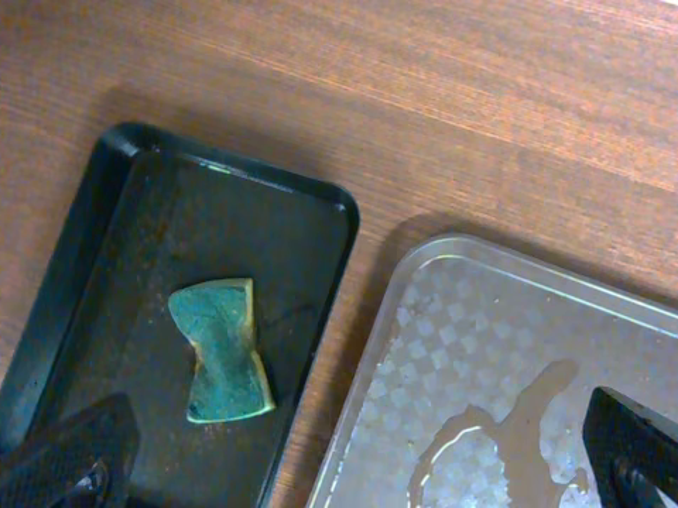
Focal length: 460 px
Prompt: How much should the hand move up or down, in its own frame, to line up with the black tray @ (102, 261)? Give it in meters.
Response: down: 0.082

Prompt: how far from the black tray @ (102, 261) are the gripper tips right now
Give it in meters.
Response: 0.315

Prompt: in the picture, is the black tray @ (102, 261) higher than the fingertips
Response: yes

